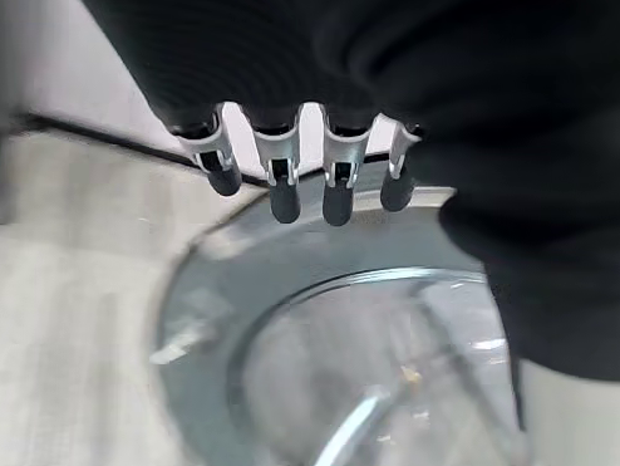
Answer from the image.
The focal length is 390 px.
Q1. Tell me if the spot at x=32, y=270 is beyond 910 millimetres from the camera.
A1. no

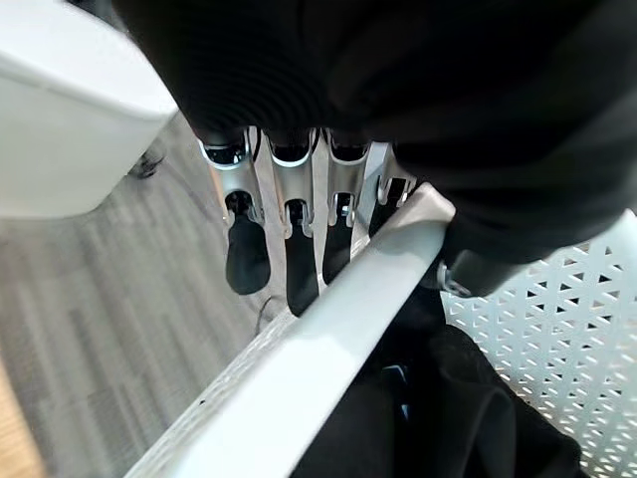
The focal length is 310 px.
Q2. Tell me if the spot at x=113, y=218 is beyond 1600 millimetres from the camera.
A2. no

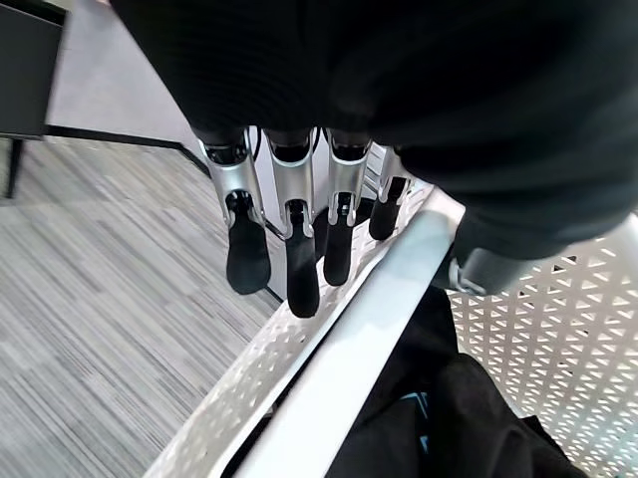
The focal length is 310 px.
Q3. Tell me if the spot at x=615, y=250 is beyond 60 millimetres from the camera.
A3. yes

